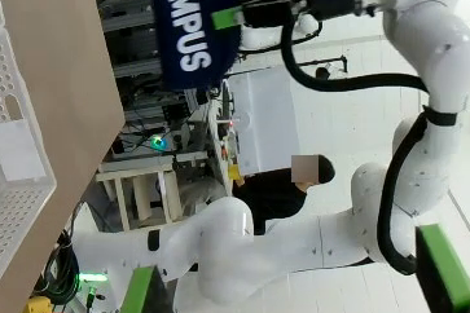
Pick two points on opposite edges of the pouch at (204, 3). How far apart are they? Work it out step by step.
Physical size ≈ 10.4 cm
Opposite edges: (153, 7), (238, 1)
Size in pixels = √((238 − 153)² + (7 − 1)²) = 85 px
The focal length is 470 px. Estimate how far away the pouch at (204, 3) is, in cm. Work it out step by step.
Distance = focal length × physical size / size in pixels = 470 × 10.4 / 85 = 57.5 cm
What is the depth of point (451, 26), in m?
0.56
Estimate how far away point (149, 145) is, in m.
2.85
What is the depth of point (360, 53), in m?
4.30
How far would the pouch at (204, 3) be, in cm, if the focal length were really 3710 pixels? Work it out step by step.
Distance = focal length × physical size / size in pixels = 3710 × 10.4 / 85 = 453.9 cm
